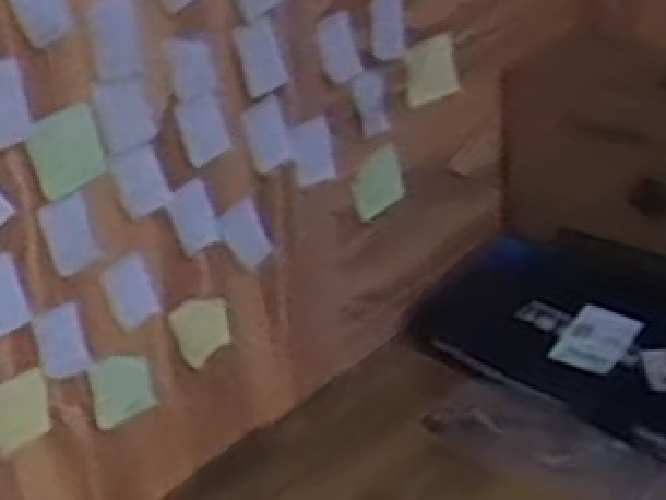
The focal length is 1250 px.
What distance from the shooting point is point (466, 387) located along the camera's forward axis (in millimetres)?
1526

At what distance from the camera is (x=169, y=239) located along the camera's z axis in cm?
128.7

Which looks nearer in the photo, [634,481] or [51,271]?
[51,271]

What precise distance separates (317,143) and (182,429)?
355 mm

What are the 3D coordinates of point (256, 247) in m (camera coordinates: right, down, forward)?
(-0.085, -0.002, 1.390)

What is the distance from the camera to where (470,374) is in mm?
1546

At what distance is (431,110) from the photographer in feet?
5.10

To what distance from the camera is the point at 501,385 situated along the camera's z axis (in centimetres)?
151.8

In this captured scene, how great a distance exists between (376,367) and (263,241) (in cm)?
25.1

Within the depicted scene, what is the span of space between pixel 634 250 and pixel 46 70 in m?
0.87

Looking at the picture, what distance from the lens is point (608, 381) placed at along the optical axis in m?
1.50

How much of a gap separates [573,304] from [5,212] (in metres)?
0.78

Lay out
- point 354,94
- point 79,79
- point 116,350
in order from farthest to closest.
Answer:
1. point 354,94
2. point 116,350
3. point 79,79

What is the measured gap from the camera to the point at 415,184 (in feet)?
5.12

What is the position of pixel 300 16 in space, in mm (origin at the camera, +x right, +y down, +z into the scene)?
(-35, -245, 1317)

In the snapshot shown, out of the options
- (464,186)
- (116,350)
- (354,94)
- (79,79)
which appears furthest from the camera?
(464,186)

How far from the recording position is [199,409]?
1387 millimetres

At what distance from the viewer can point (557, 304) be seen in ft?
5.26

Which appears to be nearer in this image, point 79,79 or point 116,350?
point 79,79

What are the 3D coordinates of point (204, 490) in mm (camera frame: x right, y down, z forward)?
(-148, 276, 1425)

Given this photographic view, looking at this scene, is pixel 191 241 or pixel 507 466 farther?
pixel 507 466

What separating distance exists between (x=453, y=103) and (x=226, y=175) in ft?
1.24

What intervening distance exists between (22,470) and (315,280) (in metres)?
0.43
